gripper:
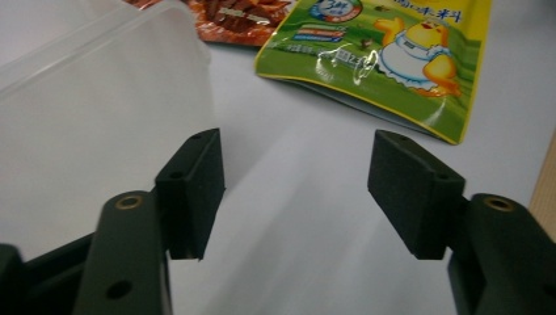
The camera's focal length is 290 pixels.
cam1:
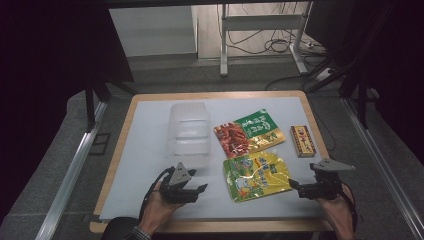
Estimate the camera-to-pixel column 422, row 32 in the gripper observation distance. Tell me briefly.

The camera is 0.204 metres from pixel column 422, row 32 in the gripper observation.

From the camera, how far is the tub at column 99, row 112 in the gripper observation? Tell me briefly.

It's roughly 0.107 metres from the lens.

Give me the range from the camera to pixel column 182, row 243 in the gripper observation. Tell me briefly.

It's roughly 0.080 metres from the lens.

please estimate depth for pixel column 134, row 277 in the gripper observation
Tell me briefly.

It's about 0.053 metres away.

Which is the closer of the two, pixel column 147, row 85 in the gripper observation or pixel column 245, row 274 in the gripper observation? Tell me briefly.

Pixel column 147, row 85 in the gripper observation is the nearer one.

